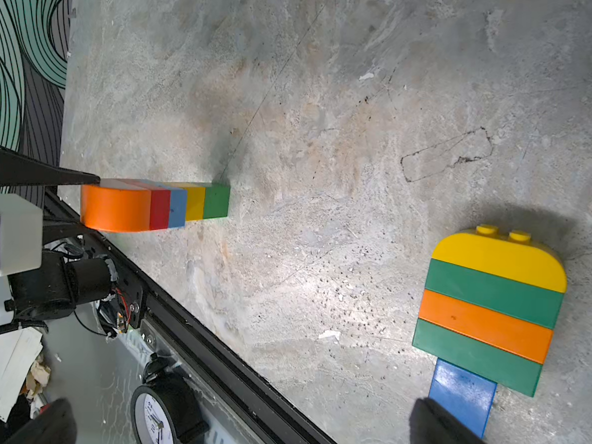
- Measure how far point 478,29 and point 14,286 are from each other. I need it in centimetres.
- ~51.8 centimetres
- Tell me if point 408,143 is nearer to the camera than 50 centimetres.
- yes
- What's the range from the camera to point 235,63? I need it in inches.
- ~13.9 inches
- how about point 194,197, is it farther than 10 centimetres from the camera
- yes
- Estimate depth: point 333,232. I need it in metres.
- ~0.303 metres
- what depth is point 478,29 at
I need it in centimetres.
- ~24.5 centimetres
